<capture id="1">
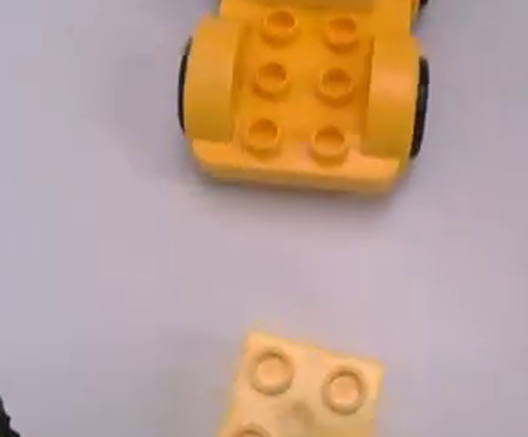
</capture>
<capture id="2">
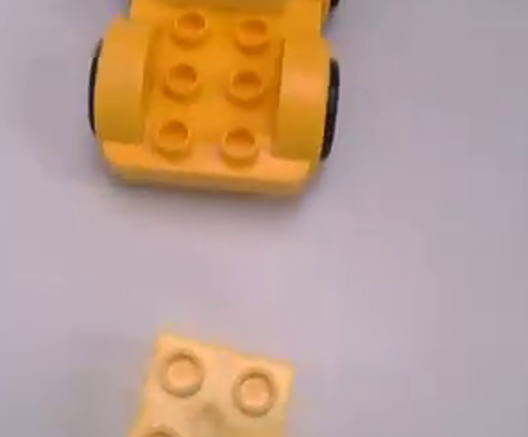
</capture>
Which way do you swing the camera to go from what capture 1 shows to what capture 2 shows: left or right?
right

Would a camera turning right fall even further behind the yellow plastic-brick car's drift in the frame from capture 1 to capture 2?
yes

